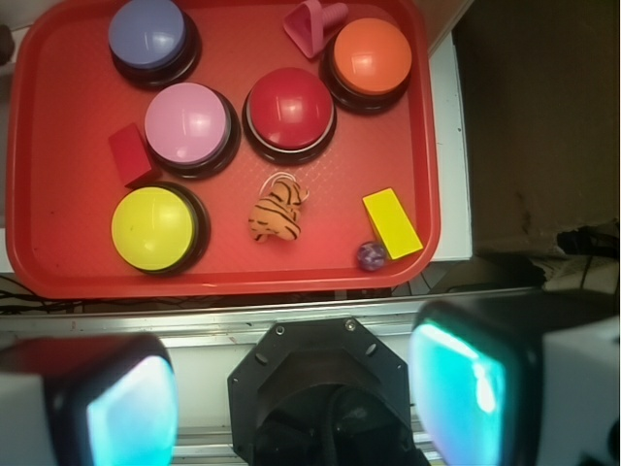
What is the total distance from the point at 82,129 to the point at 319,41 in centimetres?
24.0

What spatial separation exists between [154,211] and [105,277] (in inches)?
3.51

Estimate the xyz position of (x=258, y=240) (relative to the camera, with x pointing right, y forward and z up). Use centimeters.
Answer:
(-3.3, 29.2, -0.2)

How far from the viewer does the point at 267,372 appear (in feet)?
0.836

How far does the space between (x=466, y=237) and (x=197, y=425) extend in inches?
12.10

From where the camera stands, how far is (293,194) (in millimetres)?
271

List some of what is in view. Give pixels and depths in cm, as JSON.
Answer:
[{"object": "red tray", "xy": [58, 277], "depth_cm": 28.5}, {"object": "yellow wedge block", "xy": [392, 223], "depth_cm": 29.0}, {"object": "orange striped plush toy", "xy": [277, 216], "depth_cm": 25.7}, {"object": "yellow button", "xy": [152, 227], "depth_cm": 25.7}, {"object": "small purple ball", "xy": [373, 255], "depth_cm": 28.0}, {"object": "orange button", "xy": [373, 55], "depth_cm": 26.9}]

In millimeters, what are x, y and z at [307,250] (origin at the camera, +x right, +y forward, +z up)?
(11, 297, -12)

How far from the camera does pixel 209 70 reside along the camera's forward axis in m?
0.301

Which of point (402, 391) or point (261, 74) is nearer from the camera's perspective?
point (402, 391)

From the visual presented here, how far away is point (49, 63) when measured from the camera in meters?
0.295

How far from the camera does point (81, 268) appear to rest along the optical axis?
0.288 m

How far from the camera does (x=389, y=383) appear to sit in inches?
10.13

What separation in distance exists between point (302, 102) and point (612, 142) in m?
0.250

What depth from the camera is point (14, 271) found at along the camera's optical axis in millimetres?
275

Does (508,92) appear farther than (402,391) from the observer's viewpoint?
Yes

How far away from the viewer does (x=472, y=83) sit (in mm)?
312
